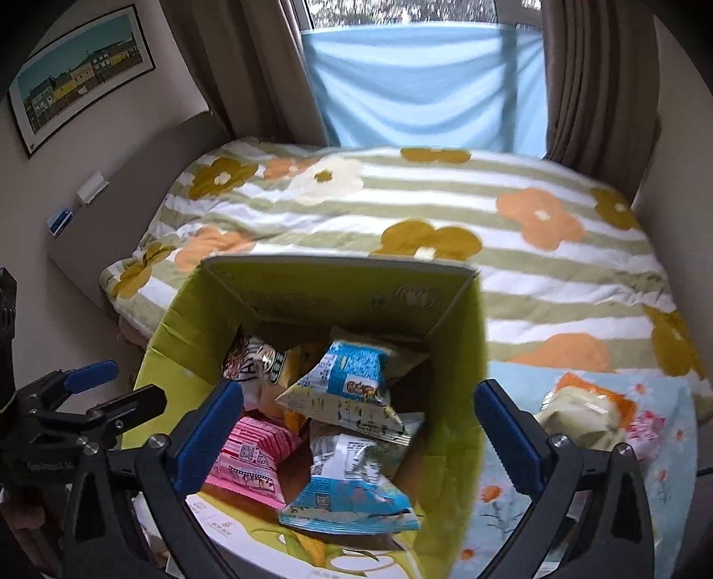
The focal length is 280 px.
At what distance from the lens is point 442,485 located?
177 mm

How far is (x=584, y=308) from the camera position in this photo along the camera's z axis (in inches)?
17.51

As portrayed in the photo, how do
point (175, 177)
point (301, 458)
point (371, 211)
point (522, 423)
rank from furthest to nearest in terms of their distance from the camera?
point (175, 177) > point (371, 211) > point (301, 458) > point (522, 423)

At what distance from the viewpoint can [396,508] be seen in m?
0.160

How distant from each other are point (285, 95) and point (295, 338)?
1277 mm

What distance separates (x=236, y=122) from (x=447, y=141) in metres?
1.072

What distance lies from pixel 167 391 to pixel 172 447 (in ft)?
0.758

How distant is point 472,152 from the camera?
81.2 centimetres

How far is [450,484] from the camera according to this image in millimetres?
160

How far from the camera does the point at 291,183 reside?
892 mm

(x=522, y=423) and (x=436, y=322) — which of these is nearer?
(x=522, y=423)

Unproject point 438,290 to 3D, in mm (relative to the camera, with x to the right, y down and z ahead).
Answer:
(66, -12, 216)

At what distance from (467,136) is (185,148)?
4.280 ft

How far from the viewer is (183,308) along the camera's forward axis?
26.9 cm

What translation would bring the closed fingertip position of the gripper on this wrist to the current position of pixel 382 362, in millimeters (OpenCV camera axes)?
(19, 10, 92)

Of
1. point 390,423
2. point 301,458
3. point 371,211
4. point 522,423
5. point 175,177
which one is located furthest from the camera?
point 175,177

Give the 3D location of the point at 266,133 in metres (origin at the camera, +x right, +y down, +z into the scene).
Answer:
(-0.485, -0.916, 1.192)

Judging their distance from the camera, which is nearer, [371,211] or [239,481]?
[239,481]

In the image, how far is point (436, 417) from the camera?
228 millimetres

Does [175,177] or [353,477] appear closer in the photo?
[353,477]

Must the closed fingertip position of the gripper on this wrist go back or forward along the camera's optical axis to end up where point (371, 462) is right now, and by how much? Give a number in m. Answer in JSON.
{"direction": "forward", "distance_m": 0.059}

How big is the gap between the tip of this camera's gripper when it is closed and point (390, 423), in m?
0.091

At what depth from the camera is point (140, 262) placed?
0.707 m

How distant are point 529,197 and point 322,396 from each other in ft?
2.629

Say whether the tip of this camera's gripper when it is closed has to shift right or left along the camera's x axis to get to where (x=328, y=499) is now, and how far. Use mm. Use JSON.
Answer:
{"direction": "left", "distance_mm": 22}

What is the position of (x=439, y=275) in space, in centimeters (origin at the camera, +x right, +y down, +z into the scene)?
(6.3, -2.3, 20.4)

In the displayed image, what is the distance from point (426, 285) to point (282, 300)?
6.51 inches
